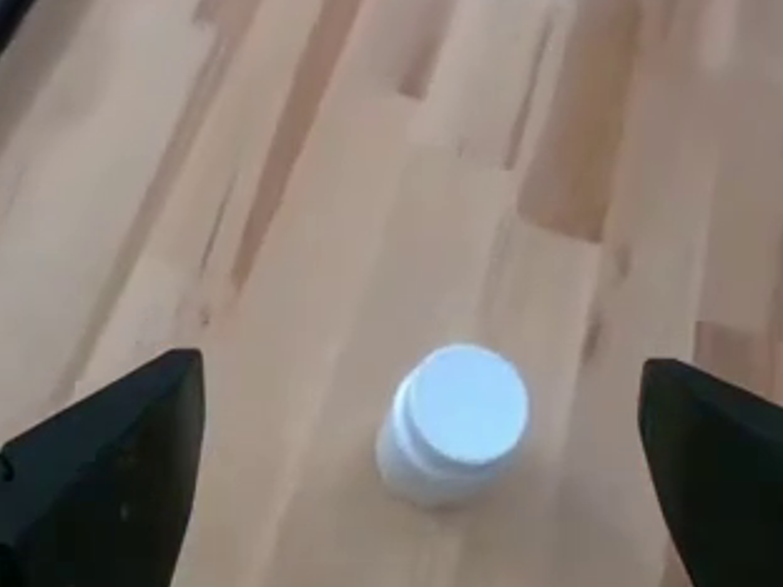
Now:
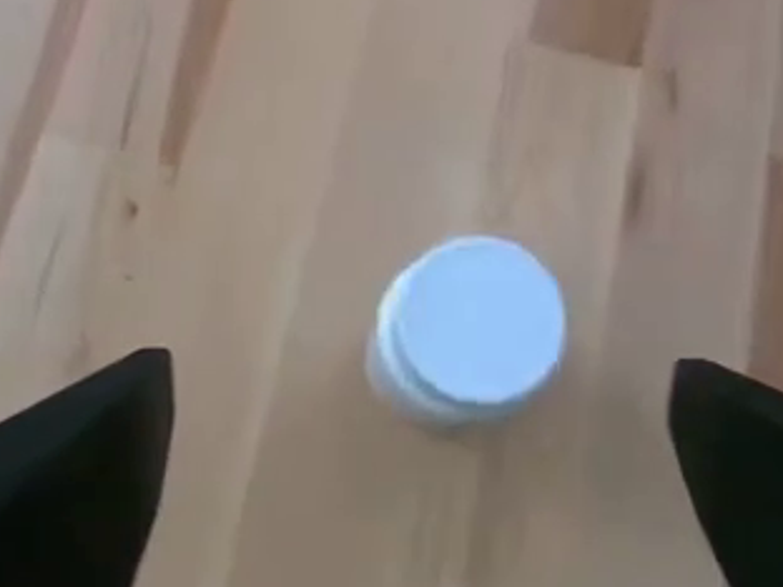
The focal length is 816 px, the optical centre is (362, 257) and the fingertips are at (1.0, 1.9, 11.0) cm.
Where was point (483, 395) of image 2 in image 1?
[466, 454]
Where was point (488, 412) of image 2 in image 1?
[468, 476]
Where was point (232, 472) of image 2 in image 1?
[263, 527]
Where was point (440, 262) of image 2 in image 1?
[440, 358]
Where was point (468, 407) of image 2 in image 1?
[453, 468]
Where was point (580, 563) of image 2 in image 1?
out of view
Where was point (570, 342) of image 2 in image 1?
[534, 443]
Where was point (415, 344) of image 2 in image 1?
[421, 413]
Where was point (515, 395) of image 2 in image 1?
[491, 460]
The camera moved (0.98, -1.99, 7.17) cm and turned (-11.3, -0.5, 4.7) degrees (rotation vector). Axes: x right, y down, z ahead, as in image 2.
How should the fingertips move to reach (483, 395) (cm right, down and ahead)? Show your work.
Same point in image 1: (466, 454)
Lens distortion: small
Without the rotation = (466, 454) rotated by (11.3, 0.5, -4.7) degrees = (479, 281)
Shift in y = 281 - 395 = -114 px
Pixels from centre = 281 - 257 = 24 px
Depth = (focal length · move down - pixels from centre · move ahead) / shift = (816 · (-1.99) - 24 · 7.17) / (-114) = (-1623.84 - 172.08) / (-114) = -1795.92 / (-114) = 15.8 cm
Right of the camera = (x - centre x) · depth / focal length = (483 - 362) · 15.8 / 816 = 2.3 cm
Down from the camera = (y - centre y) · depth / focal length = (395 - 257) · 15.8 / 816 = 2.7 cm
Offset = (right, down, depth) - fingertips = (2.3, 2.7, 15.8) - (1.0, 1.9, 11.0) = (1.3, 0.8, 4.8) cm
Between the fingers? no
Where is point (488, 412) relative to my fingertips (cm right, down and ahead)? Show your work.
Same point in image 1: (468, 476)
Lens distortion: small
Without the rotation = (468, 476) rotated by (11.3, 0.5, -4.7) degrees = (482, 301)
Shift in y = 301 - 412 = -111 px
Pixels from centre = 301 - 257 = 44 px
Depth = (focal length · move down - pixels from centre · move ahead) / shift = (816 · (-1.99) - 44 · 7.17) / (-111) = (-1623.84 - 315.48) / (-111) = -1939.32 / (-111) = 17.5 cm
Right of the camera = (x - centre x) · depth / focal length = (488 - 362) · 17.5 / 816 = 2.7 cm
Down from the camera = (y - centre y) · depth / focal length = (412 - 257) · 17.5 / 816 = 3.3 cm
Offset = (right, down, depth) - fingertips = (2.7, 3.3, 17.5) - (1.0, 1.9, 11.0) = (1.7, 1.4, 6.5) cm
Between the fingers? no
